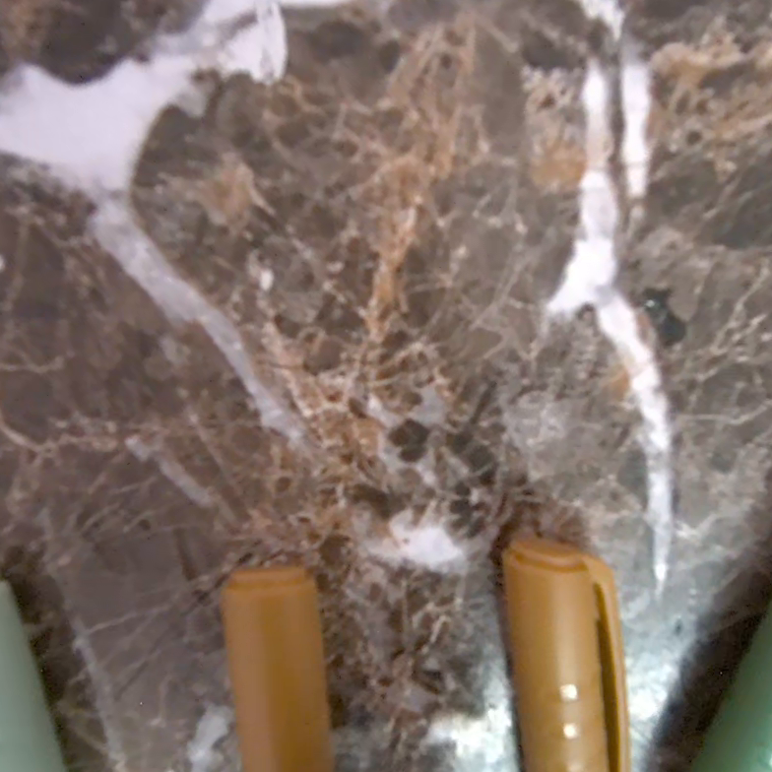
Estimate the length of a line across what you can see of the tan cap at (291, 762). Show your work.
True span ~ 1.2 cm
Endpoints: (242, 768), (332, 758)
Span in the image = sqrt((332 - 242)**2 + (768 - 758)**2) = 91 px
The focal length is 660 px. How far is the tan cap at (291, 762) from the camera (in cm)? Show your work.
Distance = focal length * true span / span in the image = 660 * 1.2 / 91 = 8.7 cm
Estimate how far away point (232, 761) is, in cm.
10.8
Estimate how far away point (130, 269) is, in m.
0.087
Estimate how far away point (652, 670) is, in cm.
11.1
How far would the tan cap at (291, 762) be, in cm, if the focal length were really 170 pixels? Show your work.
Distance = focal length * true span / span in the image = 170 * 1.2 / 91 = 2.2 cm
